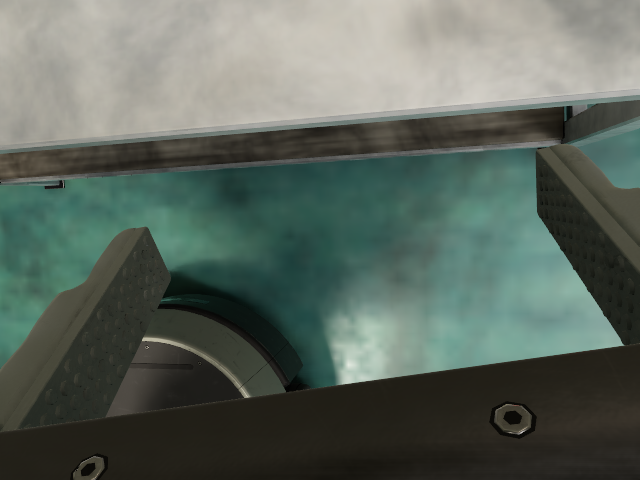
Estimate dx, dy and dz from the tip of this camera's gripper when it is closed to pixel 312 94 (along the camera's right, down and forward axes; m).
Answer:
(-0.010, -0.088, 0.188)

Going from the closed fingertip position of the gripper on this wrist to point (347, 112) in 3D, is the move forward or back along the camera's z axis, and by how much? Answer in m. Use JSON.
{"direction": "forward", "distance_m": 0.184}

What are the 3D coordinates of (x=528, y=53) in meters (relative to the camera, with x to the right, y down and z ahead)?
(0.123, -0.110, 0.309)

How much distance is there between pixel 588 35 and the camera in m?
0.301

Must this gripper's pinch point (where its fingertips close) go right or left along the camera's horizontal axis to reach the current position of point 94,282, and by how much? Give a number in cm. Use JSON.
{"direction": "left", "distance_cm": 6.2}

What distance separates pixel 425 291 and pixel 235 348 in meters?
0.421

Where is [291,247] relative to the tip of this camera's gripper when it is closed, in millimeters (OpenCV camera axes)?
(-70, 23, 1038)

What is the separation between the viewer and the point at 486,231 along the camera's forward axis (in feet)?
3.581

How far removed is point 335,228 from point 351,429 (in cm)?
110.4

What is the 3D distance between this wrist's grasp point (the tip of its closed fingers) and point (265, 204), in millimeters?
1053

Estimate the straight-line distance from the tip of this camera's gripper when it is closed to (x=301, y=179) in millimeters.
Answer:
1027

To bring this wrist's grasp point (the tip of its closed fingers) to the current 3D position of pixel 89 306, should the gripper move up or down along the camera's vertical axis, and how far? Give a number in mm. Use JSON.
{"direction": "down", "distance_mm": 22}

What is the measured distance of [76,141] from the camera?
38.5cm

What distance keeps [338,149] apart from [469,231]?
355mm

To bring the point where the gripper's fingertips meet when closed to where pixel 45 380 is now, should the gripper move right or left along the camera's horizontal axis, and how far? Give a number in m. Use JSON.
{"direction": "left", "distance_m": 0.059}

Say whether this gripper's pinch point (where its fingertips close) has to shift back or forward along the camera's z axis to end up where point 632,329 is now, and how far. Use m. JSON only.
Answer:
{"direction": "back", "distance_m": 0.055}

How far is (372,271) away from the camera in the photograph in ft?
3.785

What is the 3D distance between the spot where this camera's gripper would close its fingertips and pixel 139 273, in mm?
58

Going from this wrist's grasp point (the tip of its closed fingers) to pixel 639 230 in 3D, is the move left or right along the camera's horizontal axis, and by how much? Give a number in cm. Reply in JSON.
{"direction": "right", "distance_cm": 5.5}

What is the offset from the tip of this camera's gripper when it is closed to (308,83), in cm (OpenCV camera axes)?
(-1.3, -9.6, 18.8)
